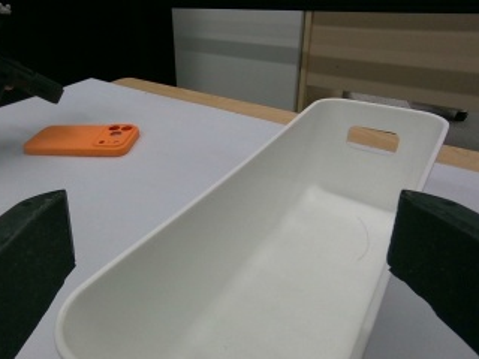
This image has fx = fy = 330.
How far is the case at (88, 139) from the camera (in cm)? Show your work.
True size ≈ 15.4 cm
Edges: (29, 139), (136, 139)
Size in the image = 136 - 29 = 107 px
Depth = focal length · true size / size in the image = 330 · 15.4 / 107 = 47.5 cm
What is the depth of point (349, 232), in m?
0.274
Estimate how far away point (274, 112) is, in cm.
55.7
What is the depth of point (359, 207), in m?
0.301
